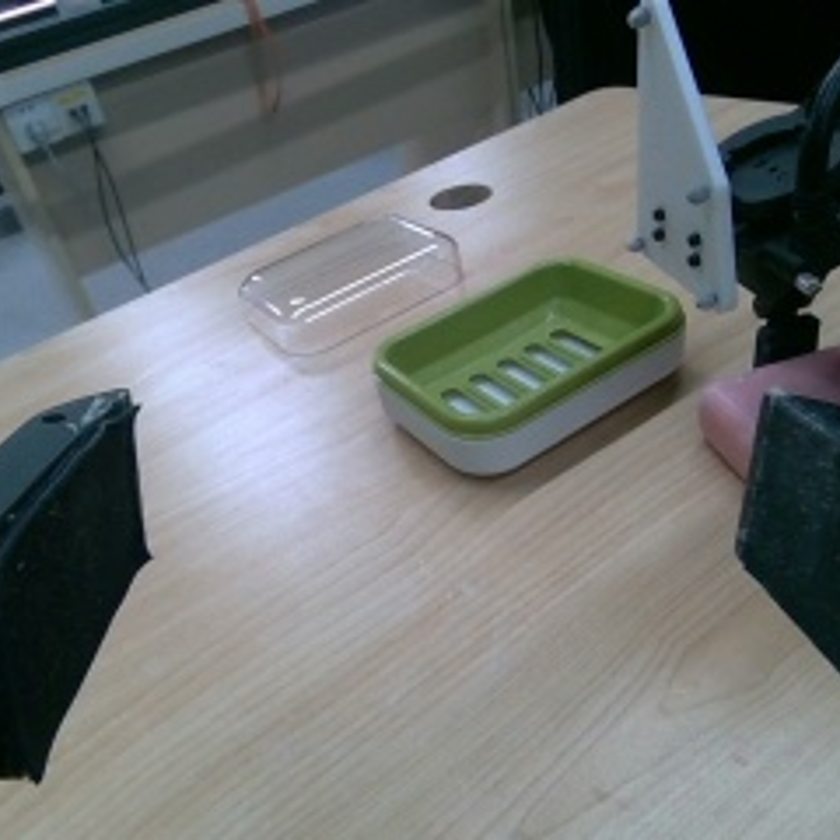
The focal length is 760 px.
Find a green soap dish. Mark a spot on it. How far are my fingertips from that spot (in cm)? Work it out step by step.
Where the fingertips would meet: at (432, 433), depth ≈ 11.2 cm
Green soap dish: at (600, 292), depth ≈ 38.0 cm
Ahead = object depth - fingertip depth = 38.0 - 11.2 = 26.8 cm
Right of the fingertips ≈ 10.8 cm
Down from the fingertips ≈ -6.6 cm
Total distance = √(ahead² + right² + down²) = √(26.8² + 10.8² + (-6.6)²) = 29.6 cm
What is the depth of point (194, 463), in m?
0.392
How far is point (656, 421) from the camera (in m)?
0.336
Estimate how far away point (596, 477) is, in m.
0.318
